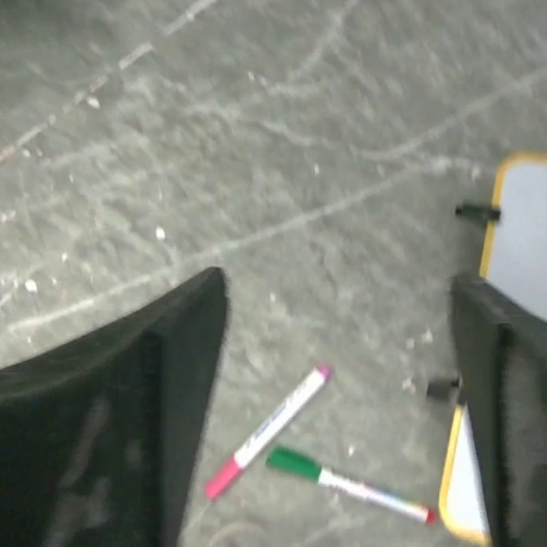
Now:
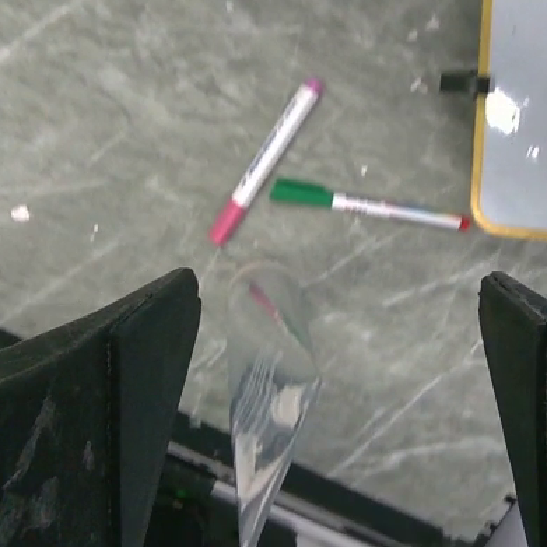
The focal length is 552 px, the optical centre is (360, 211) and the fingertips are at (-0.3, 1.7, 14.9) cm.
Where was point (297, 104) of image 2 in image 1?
[307, 384]
